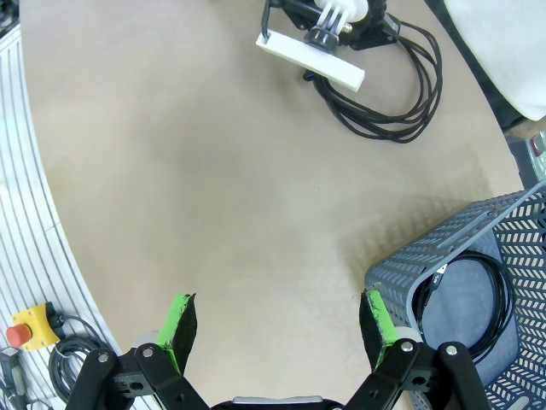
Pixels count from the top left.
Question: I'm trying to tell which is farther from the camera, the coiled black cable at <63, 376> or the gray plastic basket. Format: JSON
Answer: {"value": "coiled black cable"}

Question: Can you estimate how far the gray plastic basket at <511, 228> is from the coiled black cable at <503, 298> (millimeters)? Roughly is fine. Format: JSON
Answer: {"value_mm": 108}

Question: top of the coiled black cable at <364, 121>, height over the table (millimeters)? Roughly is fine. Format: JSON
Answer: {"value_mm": 28}

